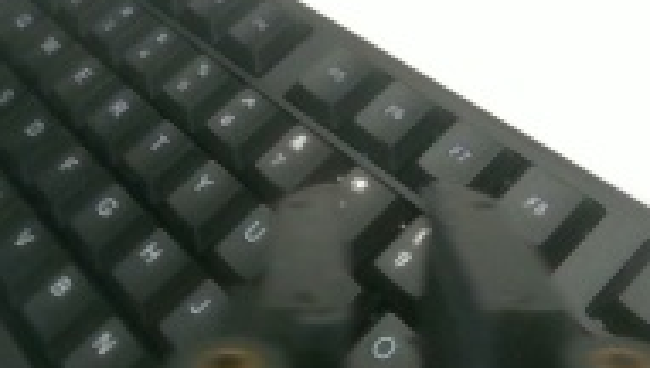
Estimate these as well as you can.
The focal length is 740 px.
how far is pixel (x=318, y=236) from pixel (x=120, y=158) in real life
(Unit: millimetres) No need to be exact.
95 millimetres
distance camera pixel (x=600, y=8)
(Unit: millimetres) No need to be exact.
194 millimetres
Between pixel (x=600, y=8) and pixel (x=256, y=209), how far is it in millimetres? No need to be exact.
107 millimetres
